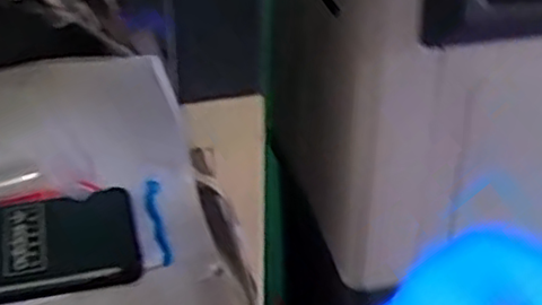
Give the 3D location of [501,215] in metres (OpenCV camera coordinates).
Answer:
(0.227, 0.062, 0.770)

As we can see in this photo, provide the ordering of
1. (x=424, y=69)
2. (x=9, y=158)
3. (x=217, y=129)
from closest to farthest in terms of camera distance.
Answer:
1. (x=9, y=158)
2. (x=217, y=129)
3. (x=424, y=69)

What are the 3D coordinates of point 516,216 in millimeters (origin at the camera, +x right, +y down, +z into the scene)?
(242, 63, 773)

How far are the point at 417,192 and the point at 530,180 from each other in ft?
0.384

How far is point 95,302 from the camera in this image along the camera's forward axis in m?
0.414

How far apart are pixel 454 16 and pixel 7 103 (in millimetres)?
373

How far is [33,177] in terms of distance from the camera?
471 mm

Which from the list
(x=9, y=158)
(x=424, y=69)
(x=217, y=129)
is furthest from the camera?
(x=424, y=69)

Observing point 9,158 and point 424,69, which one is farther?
point 424,69

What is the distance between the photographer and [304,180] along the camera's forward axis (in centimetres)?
87.8

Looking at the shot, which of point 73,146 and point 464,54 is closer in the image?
point 73,146

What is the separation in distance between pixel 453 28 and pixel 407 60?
1.86 inches

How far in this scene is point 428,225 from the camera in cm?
75.5

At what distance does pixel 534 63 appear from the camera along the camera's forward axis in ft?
2.341

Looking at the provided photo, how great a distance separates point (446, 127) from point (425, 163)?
0.039 m

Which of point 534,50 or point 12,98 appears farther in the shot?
point 534,50

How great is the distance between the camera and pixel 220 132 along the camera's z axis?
0.573 m

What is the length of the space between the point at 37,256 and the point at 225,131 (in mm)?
196

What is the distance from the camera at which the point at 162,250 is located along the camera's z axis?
447 millimetres

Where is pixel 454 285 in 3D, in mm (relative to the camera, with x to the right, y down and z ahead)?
(57, 41, 243)

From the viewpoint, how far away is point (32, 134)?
0.494m

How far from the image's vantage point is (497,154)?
0.746m

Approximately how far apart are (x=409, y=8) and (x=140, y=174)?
0.930 feet
